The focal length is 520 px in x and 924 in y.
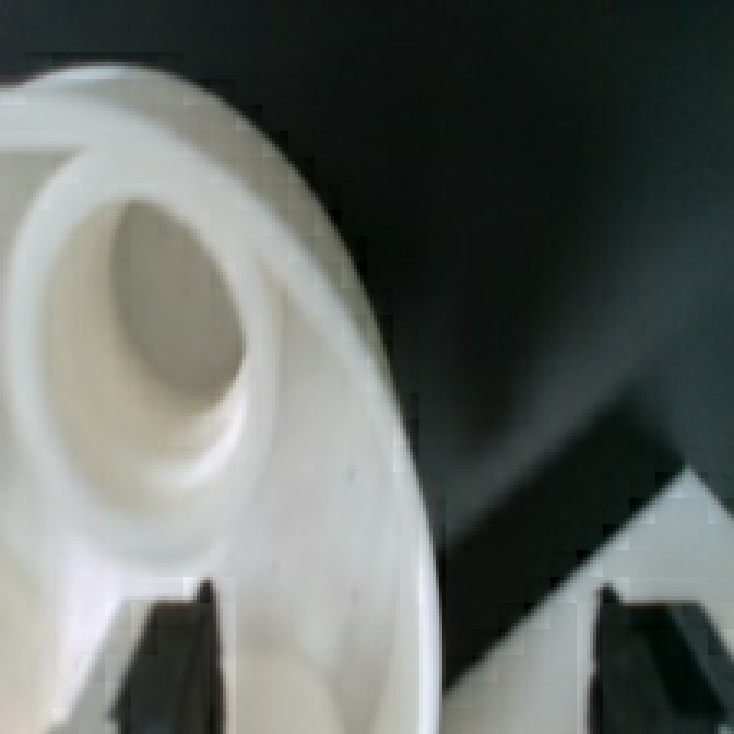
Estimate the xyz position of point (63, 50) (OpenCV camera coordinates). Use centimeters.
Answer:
(-5.0, -2.9, 8.5)

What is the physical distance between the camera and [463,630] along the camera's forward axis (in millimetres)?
115

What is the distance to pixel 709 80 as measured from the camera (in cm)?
9.7

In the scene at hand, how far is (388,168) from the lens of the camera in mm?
94

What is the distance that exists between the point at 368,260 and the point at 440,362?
19 mm

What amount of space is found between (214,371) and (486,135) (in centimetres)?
5.6

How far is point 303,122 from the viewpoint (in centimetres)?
9.1

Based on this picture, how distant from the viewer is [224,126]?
0.084 metres

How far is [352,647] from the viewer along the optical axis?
0.103 meters

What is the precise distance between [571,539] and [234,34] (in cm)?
8.9

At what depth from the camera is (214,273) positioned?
0.094 m

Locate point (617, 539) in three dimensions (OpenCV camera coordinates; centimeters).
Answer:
(5.3, 2.2, 11.2)

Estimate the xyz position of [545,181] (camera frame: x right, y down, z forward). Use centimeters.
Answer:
(3.3, -1.9, 9.7)

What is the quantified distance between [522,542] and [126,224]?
0.086 metres

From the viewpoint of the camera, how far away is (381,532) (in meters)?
0.099

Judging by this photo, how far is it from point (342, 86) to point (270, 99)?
0.041ft

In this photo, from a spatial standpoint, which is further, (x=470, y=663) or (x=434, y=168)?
(x=470, y=663)

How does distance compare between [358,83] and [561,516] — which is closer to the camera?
[358,83]

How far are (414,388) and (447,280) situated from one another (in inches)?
0.54

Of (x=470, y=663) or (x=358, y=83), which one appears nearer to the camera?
(x=358, y=83)

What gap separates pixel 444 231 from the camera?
97mm
